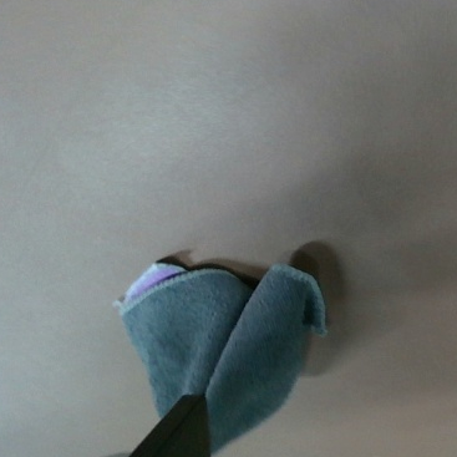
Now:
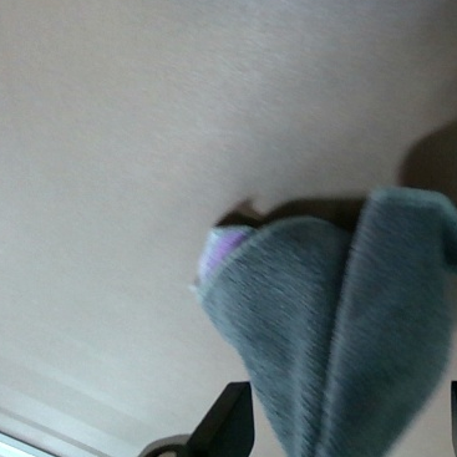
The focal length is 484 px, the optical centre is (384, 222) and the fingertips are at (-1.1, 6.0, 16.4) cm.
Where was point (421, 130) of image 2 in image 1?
[309, 238]
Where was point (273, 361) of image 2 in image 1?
[174, 360]
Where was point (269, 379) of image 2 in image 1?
[167, 372]
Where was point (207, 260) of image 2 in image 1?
[137, 285]
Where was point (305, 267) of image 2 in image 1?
[216, 301]
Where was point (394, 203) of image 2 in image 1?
[283, 274]
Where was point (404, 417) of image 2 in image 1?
[253, 417]
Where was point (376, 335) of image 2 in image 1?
[252, 351]
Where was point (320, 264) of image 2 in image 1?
[226, 302]
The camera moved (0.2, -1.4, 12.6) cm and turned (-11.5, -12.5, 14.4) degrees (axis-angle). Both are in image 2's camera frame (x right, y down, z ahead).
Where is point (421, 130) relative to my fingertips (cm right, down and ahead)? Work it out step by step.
Match in image 1: (309, 238)
Lens distortion: small
Corrected for the turn = (309, 238) rotated by (11.5, 12.5, -14.4) degrees = (408, 146)
Parallax in y = 146 - 130 = 16 px
Pixels from centre = 146 - 222 = -76 px
Depth = (focal length * move down - pixels from centre * move ahead) / parallax = (484 * (-1.4) - (-76) * 12.6) / 16 = (-677.6 - (-957.6)) / 16 = 280 / 16 = 17.5 cm
Right of the camera = (x - centre x) * depth / focal length = (421 - 384) * 17.5 / 484 = 1.3 cm
Down from the camera = (y - centre y) * depth / focal length = (130 - 222) * 17.5 / 484 = -3.3 cm
From the fingertips = (right, down, depth) - fingertips = (1.3, -3.3, 17.5) - (-1.1, 6.0, 16.4) = (2.4, -9.3, 1.1) cm
Between the fingers? no
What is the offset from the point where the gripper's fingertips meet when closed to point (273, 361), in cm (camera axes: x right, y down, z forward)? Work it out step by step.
Match in image 1: (174, 360)
Lens distortion: small
Corrected for the turn = (174, 360) rotated by (11.5, 12.5, -14.4) degrees = (320, 285)
Parallax in y = 285 - 361 = -76 px
Pixels from centre = 285 - 222 = 63 px
Depth = (focal length * move down - pixels from centre * move ahead) / parallax = (484 * (-1.4) - 63 * 12.6) / (-76) = (-677.6 - 793.8) / (-76) = -1471.4 / (-76) = 19.4 cm
Right of the camera = (x - centre x) * depth / focal length = (273 - 384) * 19.4 / 484 = -4.4 cm
Down from the camera = (y - centre y) * depth / focal length = (361 - 222) * 19.4 / 484 = 5.6 cm
From the fingertips = (right, down, depth) - fingertips = (-4.4, 5.6, 19.4) - (-1.1, 6.0, 16.4) = (-3.3, -0.4, 3.0) cm
Between the fingers? no
